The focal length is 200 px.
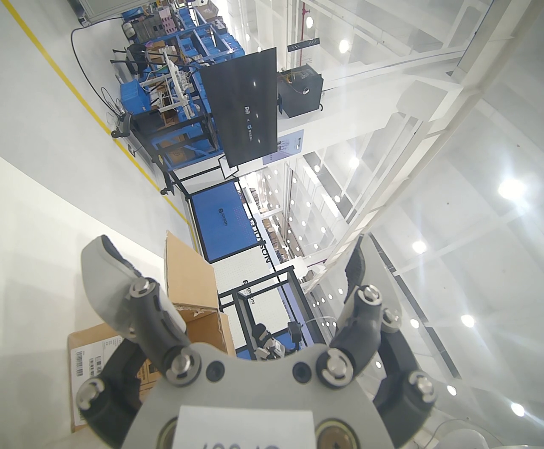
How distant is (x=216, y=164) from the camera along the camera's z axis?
3.725m

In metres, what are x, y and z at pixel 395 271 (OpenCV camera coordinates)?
(3.560, 1.139, 5.216)

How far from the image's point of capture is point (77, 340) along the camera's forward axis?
0.917ft

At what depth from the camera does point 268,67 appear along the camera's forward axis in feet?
6.984

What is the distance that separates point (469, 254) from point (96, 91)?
6.321 metres

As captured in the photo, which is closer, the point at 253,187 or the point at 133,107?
the point at 133,107

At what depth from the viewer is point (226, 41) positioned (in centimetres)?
402.2

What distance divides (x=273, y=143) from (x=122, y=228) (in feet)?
7.687

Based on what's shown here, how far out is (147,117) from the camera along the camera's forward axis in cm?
228.2

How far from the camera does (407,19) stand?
2983mm

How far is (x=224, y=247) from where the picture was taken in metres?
3.598

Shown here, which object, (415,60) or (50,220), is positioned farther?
(415,60)

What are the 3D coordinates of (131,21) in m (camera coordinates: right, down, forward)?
(-2.578, -4.165, 3.694)

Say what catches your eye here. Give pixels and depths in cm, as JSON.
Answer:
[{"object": "large dark screen", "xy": [246, 110], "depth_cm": 248.0}]

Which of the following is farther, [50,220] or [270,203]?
[270,203]

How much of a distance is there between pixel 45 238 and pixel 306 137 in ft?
12.752

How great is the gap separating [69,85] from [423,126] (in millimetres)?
5037

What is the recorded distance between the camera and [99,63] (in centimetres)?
218.6
